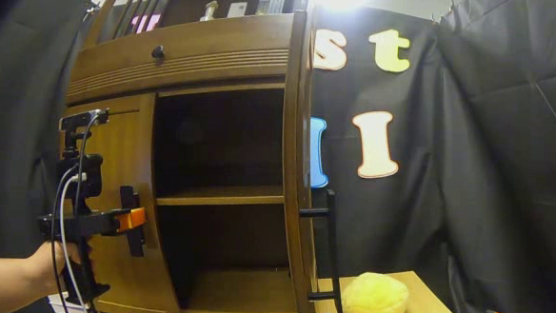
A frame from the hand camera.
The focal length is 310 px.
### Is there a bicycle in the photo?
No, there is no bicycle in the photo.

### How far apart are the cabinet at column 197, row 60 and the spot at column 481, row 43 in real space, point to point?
approx. 96.7cm

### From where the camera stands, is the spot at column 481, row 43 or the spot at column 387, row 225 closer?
the spot at column 481, row 43

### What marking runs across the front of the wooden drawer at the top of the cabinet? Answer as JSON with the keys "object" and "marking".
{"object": "drawer front", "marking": "horizontal grooved lines"}

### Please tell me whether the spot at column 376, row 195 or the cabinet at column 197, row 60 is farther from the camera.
the spot at column 376, row 195

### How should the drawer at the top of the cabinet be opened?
Grip the round knob and pull straight out.

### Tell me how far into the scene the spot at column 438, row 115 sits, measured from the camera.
approx. 118.9cm

